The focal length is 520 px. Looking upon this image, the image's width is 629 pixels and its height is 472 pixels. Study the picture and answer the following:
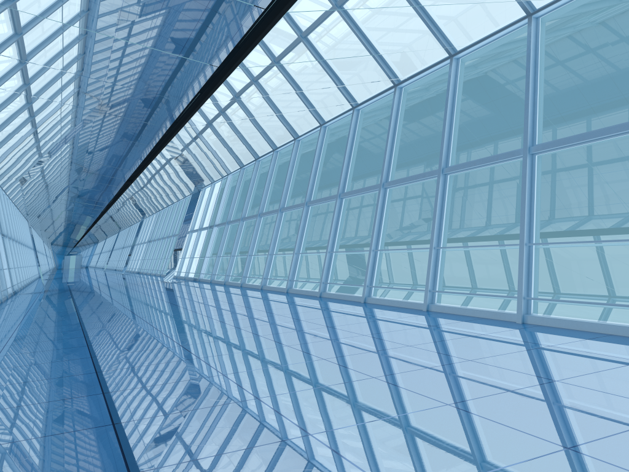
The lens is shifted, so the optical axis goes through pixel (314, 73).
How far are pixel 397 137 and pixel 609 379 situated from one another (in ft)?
134

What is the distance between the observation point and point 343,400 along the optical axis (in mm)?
3705

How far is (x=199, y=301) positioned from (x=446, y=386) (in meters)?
9.66

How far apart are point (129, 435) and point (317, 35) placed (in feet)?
15.6

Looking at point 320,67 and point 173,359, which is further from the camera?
point 320,67

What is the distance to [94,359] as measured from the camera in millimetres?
5763

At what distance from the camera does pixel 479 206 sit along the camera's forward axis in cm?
4626

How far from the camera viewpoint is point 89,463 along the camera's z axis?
2.82 meters

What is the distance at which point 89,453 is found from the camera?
297 centimetres

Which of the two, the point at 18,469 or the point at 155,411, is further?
the point at 155,411

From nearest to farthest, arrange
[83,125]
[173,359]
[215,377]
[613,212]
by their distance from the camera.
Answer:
[215,377]
[173,359]
[83,125]
[613,212]

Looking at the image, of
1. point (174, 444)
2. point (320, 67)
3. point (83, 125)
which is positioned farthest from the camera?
point (83, 125)

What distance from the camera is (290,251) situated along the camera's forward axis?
106ft

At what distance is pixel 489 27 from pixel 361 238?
30.4 meters

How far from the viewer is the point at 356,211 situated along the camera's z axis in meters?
37.2

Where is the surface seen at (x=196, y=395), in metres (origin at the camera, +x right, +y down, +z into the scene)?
(-0.92, 2.51, 4.06)

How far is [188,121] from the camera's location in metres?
10.4

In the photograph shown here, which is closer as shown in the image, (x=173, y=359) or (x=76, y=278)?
(x=173, y=359)

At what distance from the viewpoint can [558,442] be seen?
2.74m

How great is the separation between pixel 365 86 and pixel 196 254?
15210 millimetres

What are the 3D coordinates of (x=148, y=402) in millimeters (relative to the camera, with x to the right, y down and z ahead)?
(-1260, 2490, 3945)

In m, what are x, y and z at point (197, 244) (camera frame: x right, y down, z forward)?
(-5.14, 7.52, 22.86)

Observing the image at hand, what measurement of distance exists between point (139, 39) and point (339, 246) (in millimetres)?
30600
